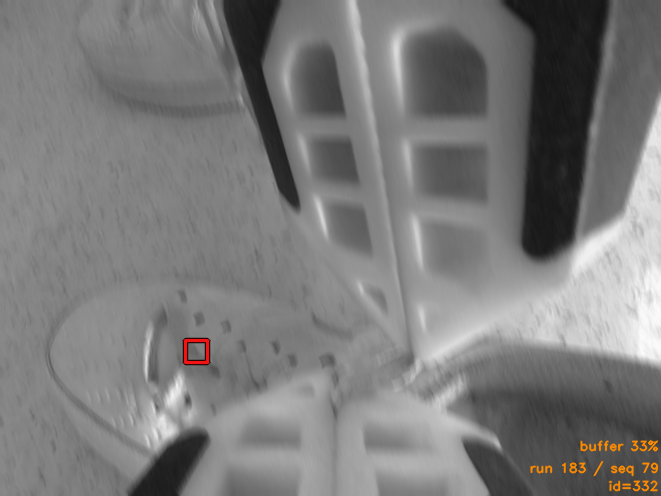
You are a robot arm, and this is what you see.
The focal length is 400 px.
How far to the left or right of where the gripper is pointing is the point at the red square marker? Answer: Left: 5.1 centimetres.
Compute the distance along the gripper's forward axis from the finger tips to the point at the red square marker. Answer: 4.5 centimetres.
